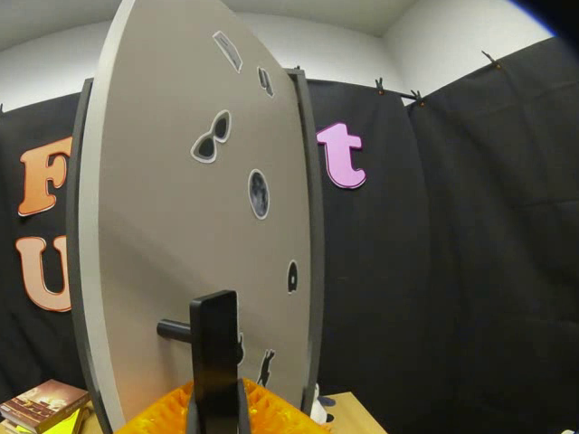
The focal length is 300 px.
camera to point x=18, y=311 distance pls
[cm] It's 62.4cm away.
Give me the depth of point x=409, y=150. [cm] The depth is 107.3cm.
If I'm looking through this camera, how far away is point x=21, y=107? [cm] Roughly 75.3cm from the viewpoint.
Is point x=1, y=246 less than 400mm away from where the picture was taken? no
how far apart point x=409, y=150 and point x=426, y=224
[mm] Straight line: 325mm.
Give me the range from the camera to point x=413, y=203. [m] Maybe 1.044m.
